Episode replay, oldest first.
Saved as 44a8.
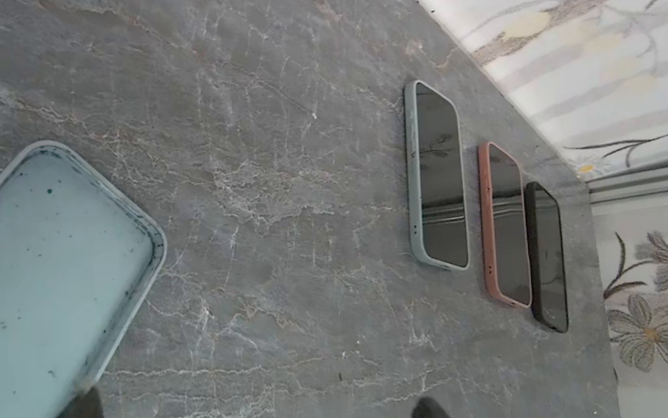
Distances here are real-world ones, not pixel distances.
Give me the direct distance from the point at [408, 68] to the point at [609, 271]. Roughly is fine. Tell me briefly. ~57 centimetres
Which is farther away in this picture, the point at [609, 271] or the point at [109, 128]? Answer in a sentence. The point at [609, 271] is deeper.
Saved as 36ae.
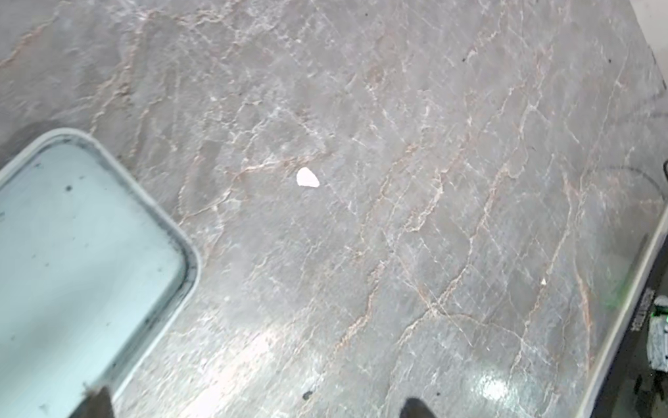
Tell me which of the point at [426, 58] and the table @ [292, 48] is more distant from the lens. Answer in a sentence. The farther one is the point at [426, 58].
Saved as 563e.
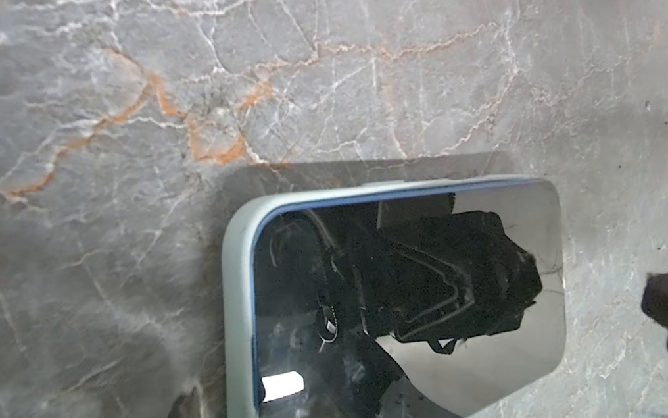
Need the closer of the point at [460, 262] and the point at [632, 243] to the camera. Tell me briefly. Looks like the point at [460, 262].
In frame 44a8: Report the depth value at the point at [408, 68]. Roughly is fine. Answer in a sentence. Its depth is about 42 centimetres.
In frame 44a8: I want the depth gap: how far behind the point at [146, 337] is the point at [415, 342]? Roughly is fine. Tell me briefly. Estimated 16 centimetres.
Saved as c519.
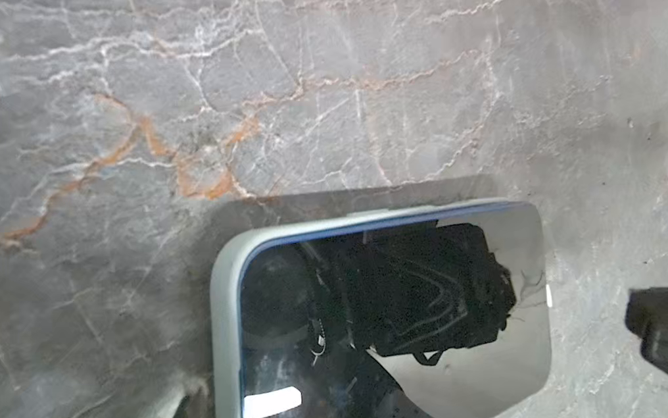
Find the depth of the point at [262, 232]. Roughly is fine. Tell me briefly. Somewhere near 11 centimetres.
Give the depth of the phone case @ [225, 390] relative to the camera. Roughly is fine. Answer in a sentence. Its depth is about 11 centimetres.
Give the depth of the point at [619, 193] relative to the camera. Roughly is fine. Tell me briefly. Estimated at 32 centimetres.
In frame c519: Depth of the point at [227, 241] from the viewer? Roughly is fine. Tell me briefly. 12 centimetres.
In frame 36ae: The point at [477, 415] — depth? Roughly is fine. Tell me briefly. Estimated at 27 centimetres.
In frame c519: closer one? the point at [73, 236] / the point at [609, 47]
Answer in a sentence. The point at [73, 236] is closer to the camera.
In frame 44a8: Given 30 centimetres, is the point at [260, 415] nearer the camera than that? yes
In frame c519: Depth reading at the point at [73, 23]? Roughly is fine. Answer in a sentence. I'd estimate 9 centimetres.
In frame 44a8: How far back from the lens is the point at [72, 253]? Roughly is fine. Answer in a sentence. The depth is 17 centimetres.
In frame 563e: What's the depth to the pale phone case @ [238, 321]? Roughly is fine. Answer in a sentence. I'd say 10 centimetres.
